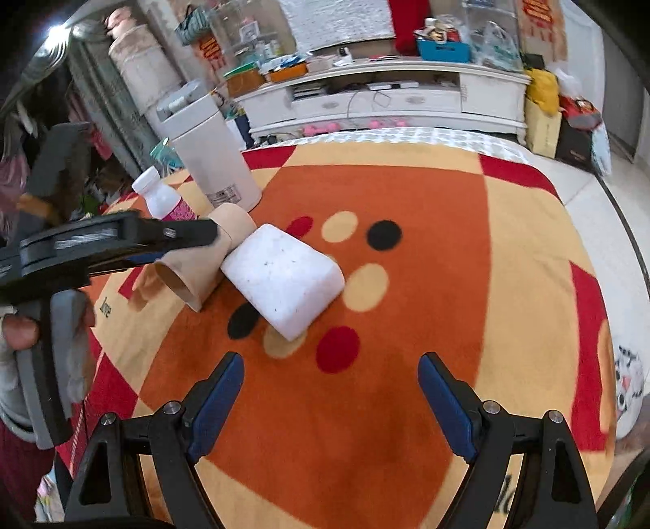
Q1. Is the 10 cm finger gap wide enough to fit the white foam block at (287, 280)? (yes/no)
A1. yes

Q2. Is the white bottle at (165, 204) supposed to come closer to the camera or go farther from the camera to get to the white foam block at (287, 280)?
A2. closer

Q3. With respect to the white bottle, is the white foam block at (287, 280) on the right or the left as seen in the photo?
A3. right

